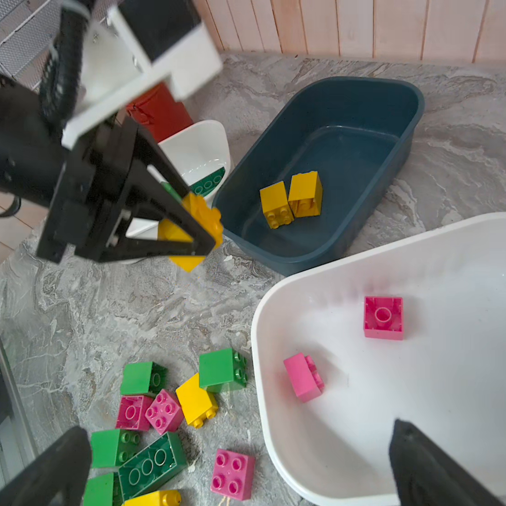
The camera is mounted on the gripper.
Q: Suppose the green lego at (161, 460) is slid to the right in the camera's view while the gripper stays still. Relative to the gripper, is the green lego at (161, 460) moving toward it or away from it?
[A] toward it [B] away from it
A: A
Q: Which edge of the image, right or left, is the gripper closer to than the green lego at (161, 460) is?
[A] left [B] right
A: B
